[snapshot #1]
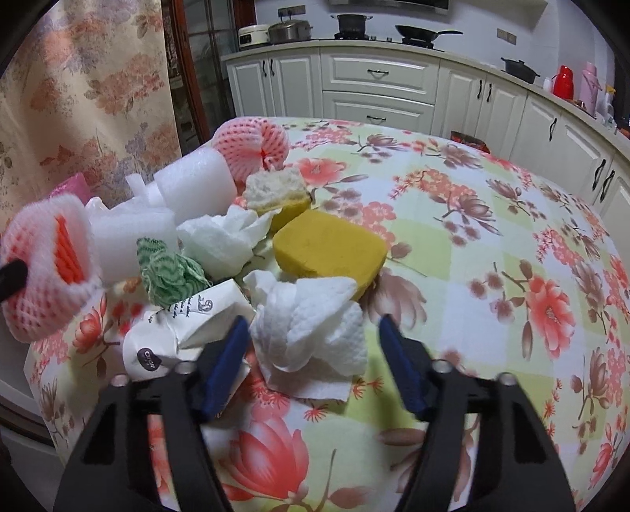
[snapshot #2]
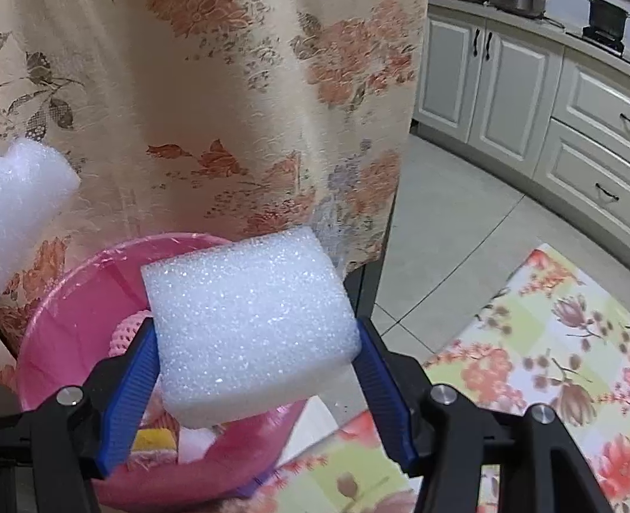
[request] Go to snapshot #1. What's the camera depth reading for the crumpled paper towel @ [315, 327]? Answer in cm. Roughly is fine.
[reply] 10
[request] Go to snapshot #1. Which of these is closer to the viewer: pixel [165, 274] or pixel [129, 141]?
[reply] pixel [165, 274]
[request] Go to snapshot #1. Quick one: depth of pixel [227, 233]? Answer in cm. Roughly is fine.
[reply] 15
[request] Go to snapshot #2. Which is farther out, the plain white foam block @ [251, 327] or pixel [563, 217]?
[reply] pixel [563, 217]
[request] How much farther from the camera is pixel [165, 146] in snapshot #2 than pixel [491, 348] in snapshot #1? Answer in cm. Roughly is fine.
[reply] 19
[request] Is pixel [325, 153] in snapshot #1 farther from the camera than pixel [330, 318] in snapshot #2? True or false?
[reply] True.
